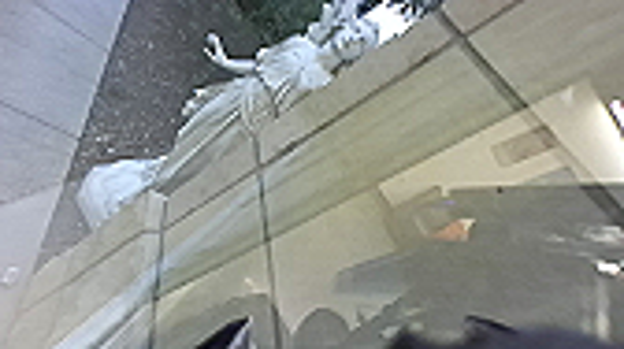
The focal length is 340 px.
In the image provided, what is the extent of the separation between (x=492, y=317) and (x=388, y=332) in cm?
8.3

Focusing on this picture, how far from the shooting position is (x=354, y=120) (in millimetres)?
443

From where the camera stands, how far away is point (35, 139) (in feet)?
4.173

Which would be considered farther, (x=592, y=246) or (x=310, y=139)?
(x=310, y=139)

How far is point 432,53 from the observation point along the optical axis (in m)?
0.401

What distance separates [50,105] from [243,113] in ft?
3.216

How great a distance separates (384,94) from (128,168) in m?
1.123

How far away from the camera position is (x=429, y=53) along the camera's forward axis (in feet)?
1.328

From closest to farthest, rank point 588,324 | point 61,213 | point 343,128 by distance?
point 588,324 < point 343,128 < point 61,213

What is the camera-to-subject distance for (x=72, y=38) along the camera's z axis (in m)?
1.526

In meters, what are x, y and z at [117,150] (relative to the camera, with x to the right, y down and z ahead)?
(-0.828, -0.102, 1.433)

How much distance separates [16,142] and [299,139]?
128.7 cm

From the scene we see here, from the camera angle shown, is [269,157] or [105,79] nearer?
[269,157]

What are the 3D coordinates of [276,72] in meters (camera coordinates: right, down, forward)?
(-0.091, -0.270, 0.890)

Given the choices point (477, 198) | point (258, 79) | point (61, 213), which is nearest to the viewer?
point (477, 198)

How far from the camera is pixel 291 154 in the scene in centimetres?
49.4

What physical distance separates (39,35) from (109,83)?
324mm

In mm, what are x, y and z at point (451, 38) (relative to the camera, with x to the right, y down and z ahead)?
(164, -159, 393)

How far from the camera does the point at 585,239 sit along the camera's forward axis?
0.753ft

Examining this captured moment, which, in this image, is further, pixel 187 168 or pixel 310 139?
pixel 187 168

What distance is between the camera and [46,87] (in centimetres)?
137.1

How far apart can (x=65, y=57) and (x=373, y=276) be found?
5.679 ft

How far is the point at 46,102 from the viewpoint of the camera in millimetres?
1350
